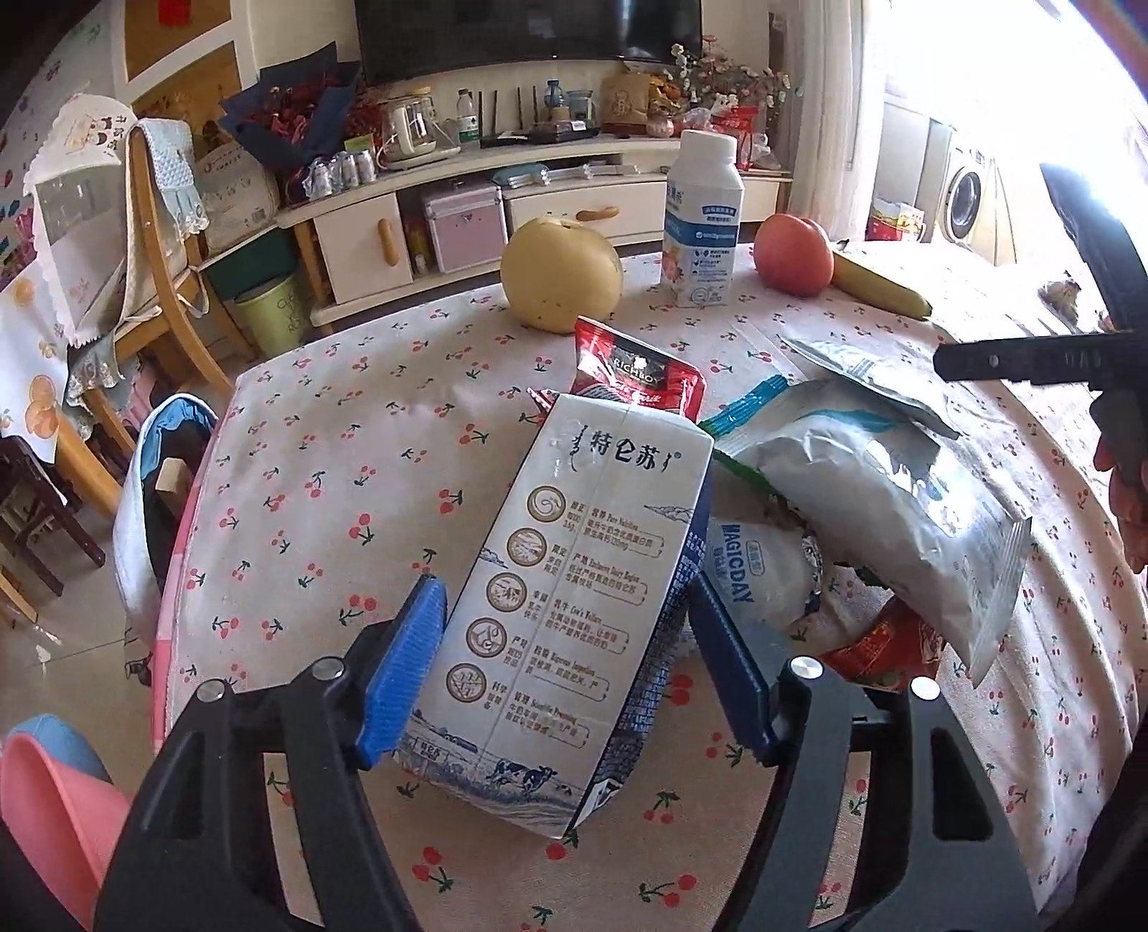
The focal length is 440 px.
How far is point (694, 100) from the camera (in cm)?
114.6
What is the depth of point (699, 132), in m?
0.222
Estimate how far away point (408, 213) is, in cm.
104.3
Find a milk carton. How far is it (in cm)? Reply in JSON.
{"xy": [575, 610], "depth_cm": 10.4}
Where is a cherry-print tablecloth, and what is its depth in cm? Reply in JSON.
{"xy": [345, 459], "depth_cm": 22.2}
